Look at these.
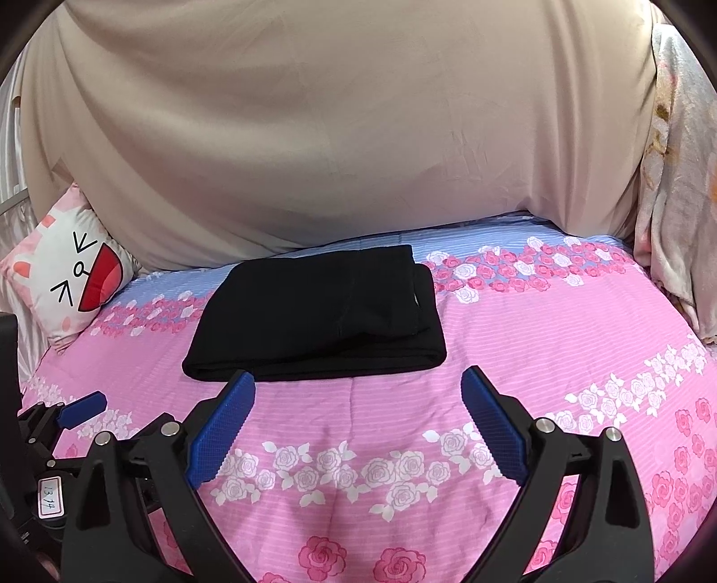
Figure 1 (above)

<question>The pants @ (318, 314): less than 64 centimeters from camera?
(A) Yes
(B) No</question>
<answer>A</answer>
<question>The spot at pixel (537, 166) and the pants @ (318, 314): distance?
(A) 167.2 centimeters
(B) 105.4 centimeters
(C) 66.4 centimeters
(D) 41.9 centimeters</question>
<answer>D</answer>
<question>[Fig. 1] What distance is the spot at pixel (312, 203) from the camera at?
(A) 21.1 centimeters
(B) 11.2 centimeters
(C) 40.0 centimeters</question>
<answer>C</answer>
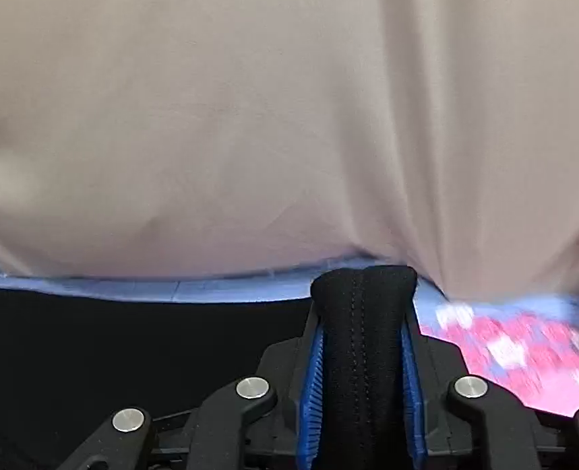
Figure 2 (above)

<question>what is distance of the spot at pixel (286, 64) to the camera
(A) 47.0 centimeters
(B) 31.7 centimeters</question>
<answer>B</answer>
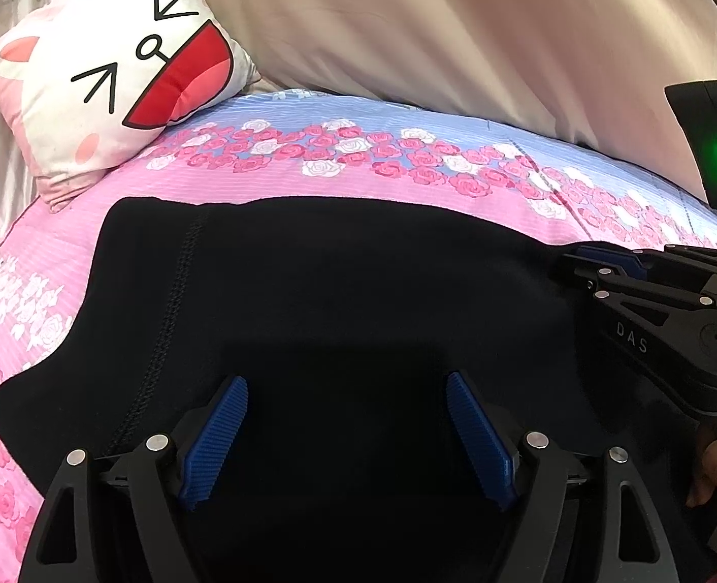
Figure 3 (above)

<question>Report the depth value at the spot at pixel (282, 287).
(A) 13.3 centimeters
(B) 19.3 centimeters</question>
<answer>A</answer>
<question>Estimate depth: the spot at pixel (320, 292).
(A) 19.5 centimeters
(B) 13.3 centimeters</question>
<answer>B</answer>
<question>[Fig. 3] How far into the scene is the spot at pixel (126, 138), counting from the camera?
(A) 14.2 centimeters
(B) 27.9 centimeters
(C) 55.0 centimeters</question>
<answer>B</answer>
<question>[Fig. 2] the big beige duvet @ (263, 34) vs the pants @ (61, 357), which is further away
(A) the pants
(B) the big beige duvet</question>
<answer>A</answer>
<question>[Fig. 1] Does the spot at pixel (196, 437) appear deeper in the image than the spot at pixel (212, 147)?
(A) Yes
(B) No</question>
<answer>B</answer>
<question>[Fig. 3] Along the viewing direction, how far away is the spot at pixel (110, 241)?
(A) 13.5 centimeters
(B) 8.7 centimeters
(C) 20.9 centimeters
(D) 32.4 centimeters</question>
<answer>A</answer>
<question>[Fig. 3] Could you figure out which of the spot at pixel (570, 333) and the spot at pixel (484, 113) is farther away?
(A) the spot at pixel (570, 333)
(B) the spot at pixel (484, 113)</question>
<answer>B</answer>
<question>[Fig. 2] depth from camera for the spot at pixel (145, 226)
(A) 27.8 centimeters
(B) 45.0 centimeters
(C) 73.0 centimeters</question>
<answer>B</answer>
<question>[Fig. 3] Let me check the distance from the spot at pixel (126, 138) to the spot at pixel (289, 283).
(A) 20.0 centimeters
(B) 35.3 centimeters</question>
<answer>B</answer>
